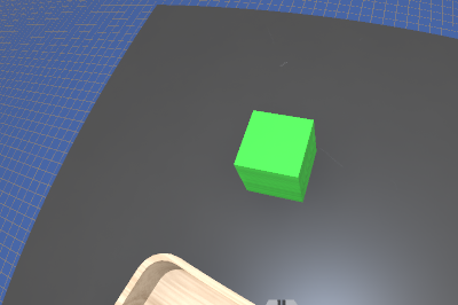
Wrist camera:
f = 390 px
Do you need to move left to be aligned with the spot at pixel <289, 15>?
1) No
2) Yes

1) No

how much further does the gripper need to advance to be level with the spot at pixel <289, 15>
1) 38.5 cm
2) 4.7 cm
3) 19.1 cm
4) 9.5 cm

3) 19.1 cm

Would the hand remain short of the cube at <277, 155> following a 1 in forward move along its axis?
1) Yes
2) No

1) Yes

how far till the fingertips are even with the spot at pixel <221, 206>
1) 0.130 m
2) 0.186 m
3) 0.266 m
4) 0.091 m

4) 0.091 m

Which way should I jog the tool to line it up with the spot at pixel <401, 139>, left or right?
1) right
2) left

1) right

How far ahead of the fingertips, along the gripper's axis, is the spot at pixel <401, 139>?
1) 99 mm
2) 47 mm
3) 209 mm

1) 99 mm

